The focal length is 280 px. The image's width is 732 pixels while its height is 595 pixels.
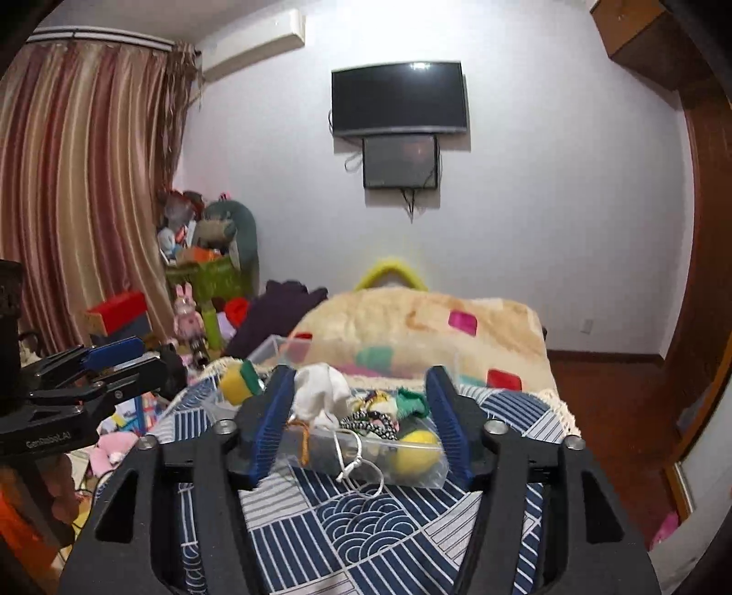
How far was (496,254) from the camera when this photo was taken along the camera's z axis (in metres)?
1.393

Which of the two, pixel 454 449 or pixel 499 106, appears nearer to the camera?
pixel 454 449

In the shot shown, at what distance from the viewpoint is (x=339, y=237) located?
1624 mm

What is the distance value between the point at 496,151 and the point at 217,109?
1.890 m

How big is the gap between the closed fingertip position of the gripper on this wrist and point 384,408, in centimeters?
15.0

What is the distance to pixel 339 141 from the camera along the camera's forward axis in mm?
1417

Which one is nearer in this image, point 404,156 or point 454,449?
point 454,449

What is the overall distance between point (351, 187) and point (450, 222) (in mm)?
583

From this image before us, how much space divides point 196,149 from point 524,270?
94.37 inches

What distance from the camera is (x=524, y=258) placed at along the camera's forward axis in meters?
1.347

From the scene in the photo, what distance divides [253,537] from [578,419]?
151.1cm

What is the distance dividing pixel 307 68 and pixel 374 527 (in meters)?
1.995

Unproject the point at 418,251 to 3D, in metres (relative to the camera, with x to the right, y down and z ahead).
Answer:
(0.333, -0.288, 1.522)

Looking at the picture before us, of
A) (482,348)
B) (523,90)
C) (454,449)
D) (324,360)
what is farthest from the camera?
(523,90)

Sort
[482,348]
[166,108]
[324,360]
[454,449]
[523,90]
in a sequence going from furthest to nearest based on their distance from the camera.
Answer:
1. [166,108]
2. [523,90]
3. [482,348]
4. [324,360]
5. [454,449]

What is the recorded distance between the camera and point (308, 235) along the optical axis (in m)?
1.676

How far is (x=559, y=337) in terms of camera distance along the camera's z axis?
142.4 cm

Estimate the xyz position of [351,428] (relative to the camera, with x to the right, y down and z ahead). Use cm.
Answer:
(-0.6, 11.0, 23.4)

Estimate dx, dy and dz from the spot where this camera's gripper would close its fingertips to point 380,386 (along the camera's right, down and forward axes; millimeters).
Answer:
(30, 77, 250)

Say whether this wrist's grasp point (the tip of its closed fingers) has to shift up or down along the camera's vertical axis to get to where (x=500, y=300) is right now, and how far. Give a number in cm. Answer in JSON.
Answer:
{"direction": "up", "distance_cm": 4.7}

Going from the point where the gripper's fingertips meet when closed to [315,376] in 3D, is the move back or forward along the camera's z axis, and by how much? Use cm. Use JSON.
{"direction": "forward", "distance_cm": 12.2}

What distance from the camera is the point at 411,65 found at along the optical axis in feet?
3.557

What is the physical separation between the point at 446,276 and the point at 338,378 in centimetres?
138.2

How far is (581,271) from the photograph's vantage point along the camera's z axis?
1251 millimetres

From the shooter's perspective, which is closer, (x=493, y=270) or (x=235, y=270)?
(x=493, y=270)

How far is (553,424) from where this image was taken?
9.70 inches

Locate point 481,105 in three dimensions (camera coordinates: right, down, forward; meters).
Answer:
(0.655, -1.047, 1.118)
